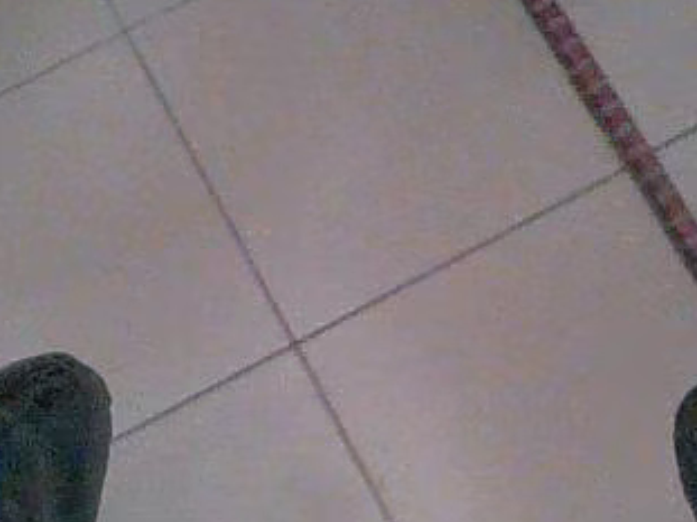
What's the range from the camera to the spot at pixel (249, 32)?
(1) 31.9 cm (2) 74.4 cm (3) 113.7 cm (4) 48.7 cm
2
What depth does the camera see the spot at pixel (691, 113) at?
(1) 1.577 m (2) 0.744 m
2
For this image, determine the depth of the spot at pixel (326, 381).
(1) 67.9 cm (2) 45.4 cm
1
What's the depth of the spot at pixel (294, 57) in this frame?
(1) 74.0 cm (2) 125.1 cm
1
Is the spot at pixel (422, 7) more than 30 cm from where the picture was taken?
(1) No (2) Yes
2
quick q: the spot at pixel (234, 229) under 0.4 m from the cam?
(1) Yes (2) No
2
